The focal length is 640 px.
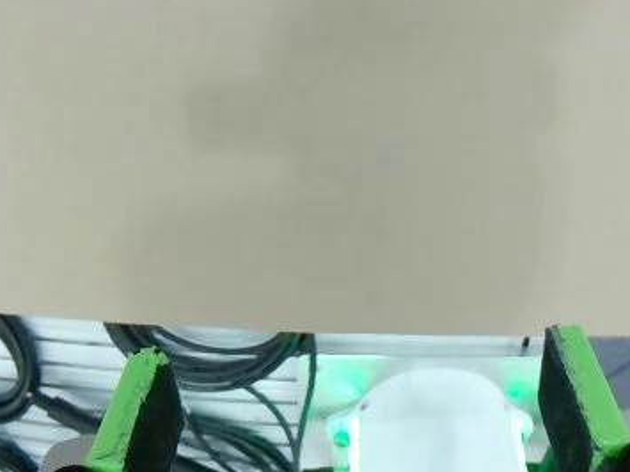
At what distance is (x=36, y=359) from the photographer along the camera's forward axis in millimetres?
561

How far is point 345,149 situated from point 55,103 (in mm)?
135

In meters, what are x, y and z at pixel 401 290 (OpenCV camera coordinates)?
(0.043, 0.027, 0.323)

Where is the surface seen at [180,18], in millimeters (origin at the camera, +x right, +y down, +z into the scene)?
(-57, -90, 255)

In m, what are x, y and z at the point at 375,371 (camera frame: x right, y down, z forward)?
(0.050, 0.115, 0.540)

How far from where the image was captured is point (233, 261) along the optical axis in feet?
1.05

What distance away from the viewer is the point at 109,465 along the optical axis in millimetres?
102

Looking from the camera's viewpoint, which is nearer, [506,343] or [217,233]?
[217,233]

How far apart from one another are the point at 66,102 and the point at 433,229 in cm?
18.1

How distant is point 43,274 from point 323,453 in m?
0.34

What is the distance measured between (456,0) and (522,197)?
99 mm

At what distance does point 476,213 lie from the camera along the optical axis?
29.8cm

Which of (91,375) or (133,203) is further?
(91,375)

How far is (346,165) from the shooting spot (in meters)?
0.29

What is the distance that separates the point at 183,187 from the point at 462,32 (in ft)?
0.47

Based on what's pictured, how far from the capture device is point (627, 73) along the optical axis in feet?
0.84

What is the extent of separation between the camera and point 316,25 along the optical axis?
255mm

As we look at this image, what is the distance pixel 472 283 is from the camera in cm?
31.9

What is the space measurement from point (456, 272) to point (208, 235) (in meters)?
0.12

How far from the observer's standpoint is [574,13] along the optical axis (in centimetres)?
24.5

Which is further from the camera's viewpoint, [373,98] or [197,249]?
[197,249]

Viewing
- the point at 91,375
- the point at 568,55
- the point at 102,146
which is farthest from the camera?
the point at 91,375

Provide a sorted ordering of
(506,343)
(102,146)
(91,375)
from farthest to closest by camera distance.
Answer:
(91,375) → (506,343) → (102,146)
